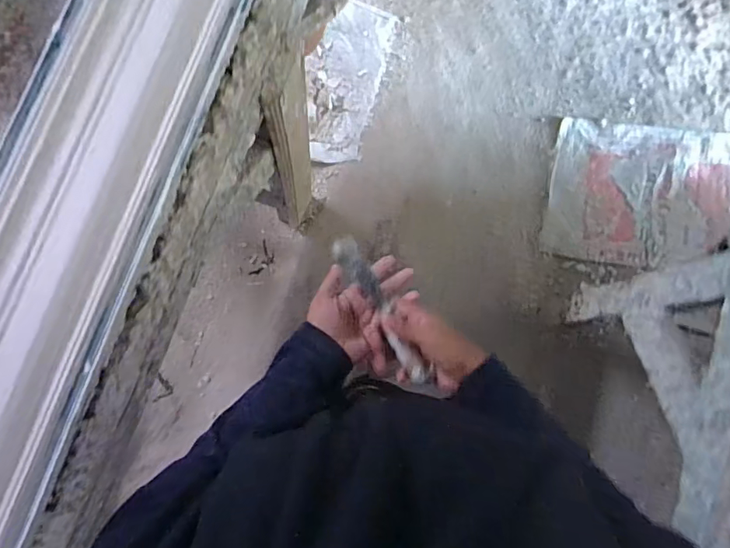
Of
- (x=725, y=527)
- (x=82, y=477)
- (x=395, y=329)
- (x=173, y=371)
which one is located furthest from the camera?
(x=173, y=371)

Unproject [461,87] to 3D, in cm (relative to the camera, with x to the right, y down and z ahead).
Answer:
(29.3, -56.7, 154.3)

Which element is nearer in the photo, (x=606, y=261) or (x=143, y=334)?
(x=143, y=334)

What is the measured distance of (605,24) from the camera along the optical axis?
1632mm

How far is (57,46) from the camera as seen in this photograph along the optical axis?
0.598 meters

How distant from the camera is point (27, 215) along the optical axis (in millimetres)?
563

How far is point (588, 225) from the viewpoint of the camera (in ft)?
4.968

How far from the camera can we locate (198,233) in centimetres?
65.3

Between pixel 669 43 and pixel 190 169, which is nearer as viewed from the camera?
pixel 190 169

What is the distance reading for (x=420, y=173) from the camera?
148.7 centimetres

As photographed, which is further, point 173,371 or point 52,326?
point 173,371

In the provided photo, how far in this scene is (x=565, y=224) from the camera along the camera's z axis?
151.4cm

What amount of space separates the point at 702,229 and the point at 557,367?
1.976 ft

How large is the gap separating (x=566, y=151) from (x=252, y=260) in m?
1.001

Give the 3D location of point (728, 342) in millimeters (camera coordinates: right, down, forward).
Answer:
(511, 96, 718)

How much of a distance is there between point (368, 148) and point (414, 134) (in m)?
0.146

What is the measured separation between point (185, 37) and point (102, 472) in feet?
1.756

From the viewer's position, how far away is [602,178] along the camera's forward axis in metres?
1.549

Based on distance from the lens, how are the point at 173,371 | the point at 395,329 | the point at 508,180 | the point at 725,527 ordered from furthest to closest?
the point at 508,180 > the point at 173,371 > the point at 725,527 > the point at 395,329

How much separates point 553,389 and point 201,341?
1017mm

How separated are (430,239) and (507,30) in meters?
0.730

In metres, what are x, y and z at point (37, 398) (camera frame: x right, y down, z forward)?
(-0.350, 0.133, 0.531)

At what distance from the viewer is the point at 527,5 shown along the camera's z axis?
1.628m
